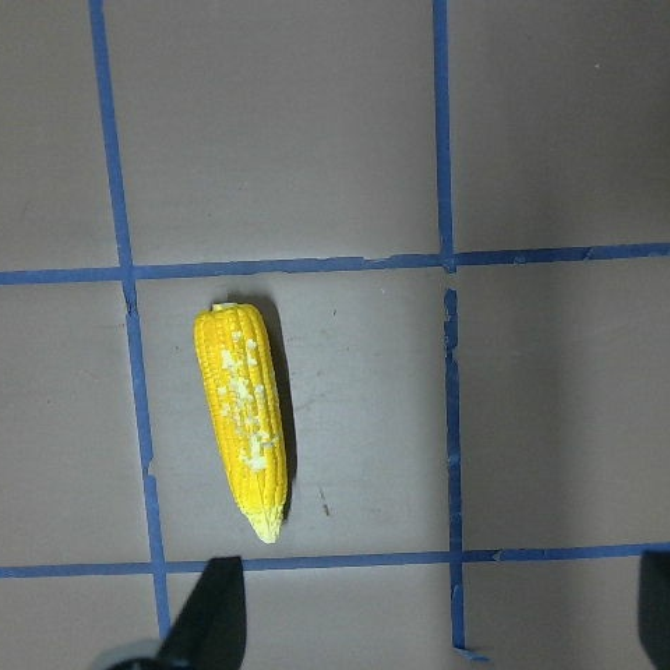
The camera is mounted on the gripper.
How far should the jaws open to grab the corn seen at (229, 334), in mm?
48
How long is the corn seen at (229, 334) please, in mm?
186
